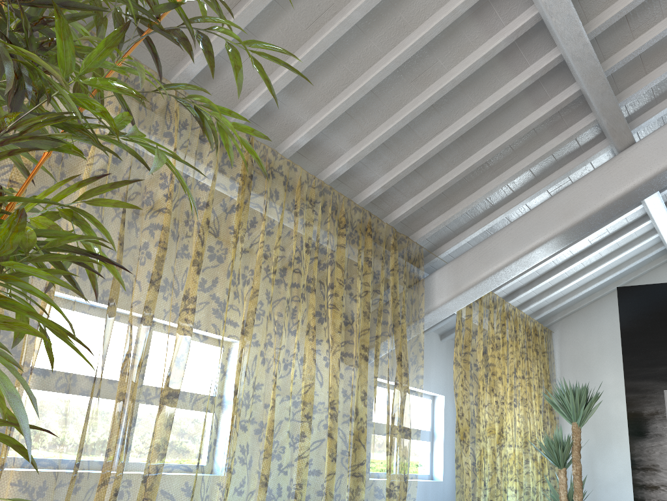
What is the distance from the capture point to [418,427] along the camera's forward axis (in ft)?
30.9

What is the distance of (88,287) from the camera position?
757 cm

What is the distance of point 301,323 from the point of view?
27.6 feet

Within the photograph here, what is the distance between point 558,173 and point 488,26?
1.81 metres

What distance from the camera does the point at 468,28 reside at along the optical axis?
334 centimetres

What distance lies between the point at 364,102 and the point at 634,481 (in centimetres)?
402

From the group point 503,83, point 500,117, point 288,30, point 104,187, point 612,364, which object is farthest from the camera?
point 612,364

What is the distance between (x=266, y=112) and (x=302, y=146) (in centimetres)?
34

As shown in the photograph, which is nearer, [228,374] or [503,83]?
[503,83]

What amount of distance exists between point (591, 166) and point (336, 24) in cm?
288

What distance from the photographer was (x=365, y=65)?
3.34 m

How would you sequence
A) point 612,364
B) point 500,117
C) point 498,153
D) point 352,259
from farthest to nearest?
point 352,259
point 612,364
point 498,153
point 500,117

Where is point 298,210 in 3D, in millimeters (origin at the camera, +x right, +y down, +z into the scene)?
(-804, -907, 13085)

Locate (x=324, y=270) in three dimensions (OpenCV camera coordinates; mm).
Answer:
(-146, 308, 8955)

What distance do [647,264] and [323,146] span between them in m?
5.03

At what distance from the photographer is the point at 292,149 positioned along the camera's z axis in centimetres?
362

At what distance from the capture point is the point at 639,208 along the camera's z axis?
220 inches

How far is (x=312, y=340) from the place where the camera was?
1268 centimetres

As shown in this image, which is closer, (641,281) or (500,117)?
(500,117)

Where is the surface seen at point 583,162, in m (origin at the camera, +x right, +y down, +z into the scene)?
(2.03, -0.71, 4.67)

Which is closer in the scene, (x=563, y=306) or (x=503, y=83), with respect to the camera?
(x=503, y=83)

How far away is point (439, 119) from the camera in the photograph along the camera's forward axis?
153 inches

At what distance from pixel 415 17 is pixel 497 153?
5.02 ft
